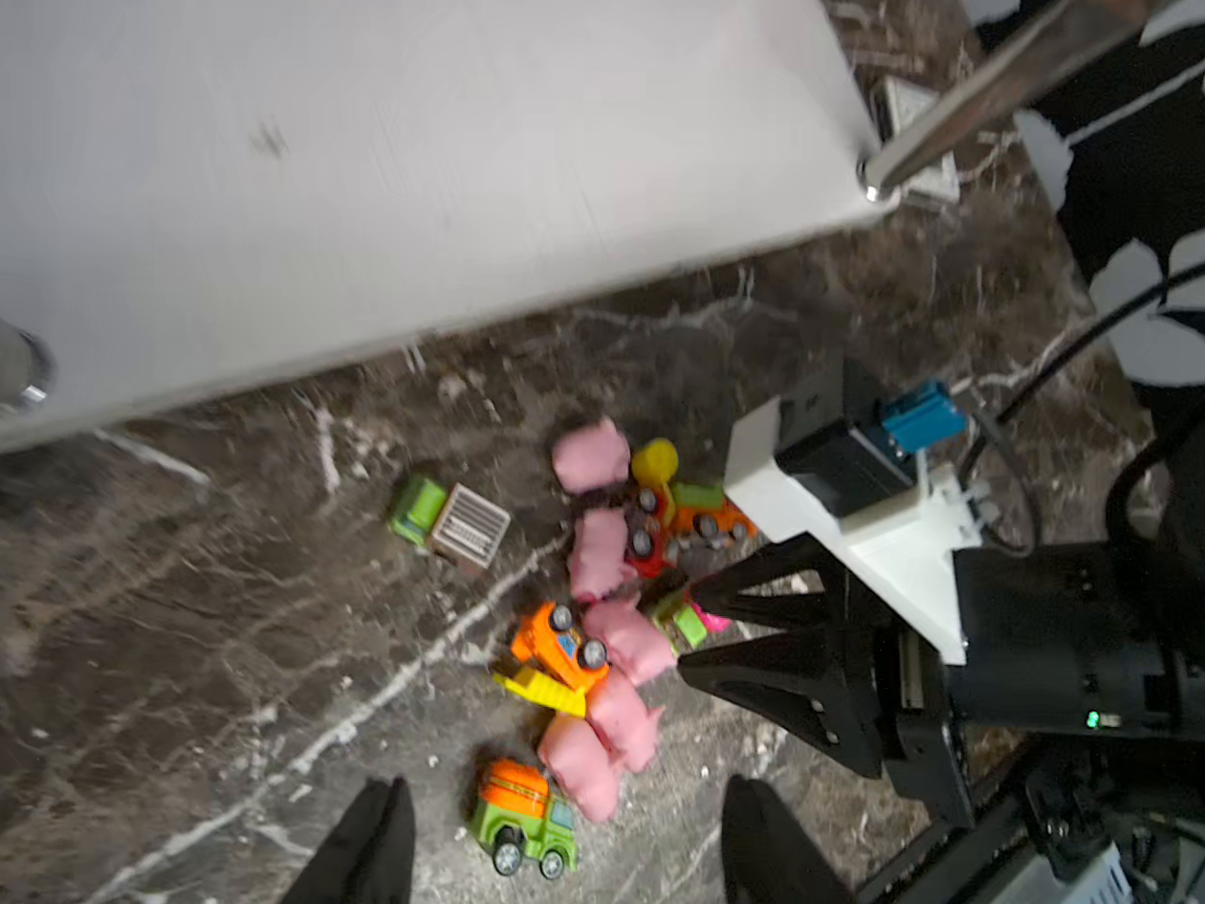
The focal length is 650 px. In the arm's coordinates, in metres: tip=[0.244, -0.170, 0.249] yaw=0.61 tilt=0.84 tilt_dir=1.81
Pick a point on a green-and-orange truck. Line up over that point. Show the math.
Green-and-orange truck: pixel (525, 820)
Spot straight below the gripper: (381, 702)
Error right in the picture ≈ 0.064 m
Error up in the picture ≈ -0.047 m
Picture right, in the arm's axes = (cos(yaw), sin(yaw)) = (cos(0.61), sin(0.61)) = (0.820, 0.573)
Picture up, in the arm's axes = (-sin(yaw), cos(yaw)) = (-0.573, 0.820)
Move = error right × picture right + error up × picture up = 0.064 × (0.820, 0.573) + (-0.047) × (-0.573, 0.820) = (0.079, -0.002) m
New position = tip + move = (0.244, -0.170) + (0.079, -0.002) = (0.323, -0.172) m
Distance to move = √(0.079² + (-0.002)²) = 0.079 m
Lined up before the move (within 0.02 m)? 0.079 ≥ 0.02, so no
